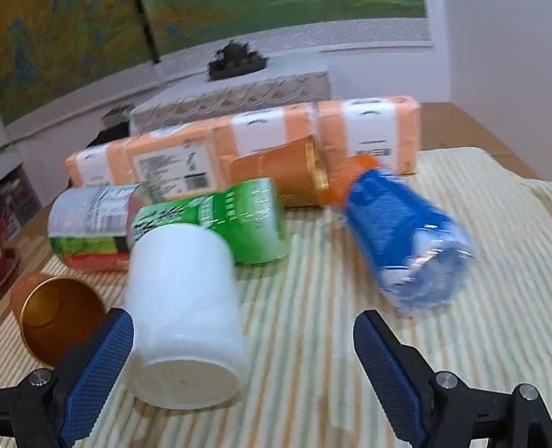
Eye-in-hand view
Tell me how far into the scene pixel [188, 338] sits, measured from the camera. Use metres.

0.14

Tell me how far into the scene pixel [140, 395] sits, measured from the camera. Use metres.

0.14

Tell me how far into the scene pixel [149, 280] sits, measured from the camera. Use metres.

0.16

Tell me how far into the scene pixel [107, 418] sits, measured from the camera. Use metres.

0.16

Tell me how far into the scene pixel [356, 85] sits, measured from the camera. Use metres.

1.58

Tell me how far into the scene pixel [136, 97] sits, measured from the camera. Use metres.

1.68

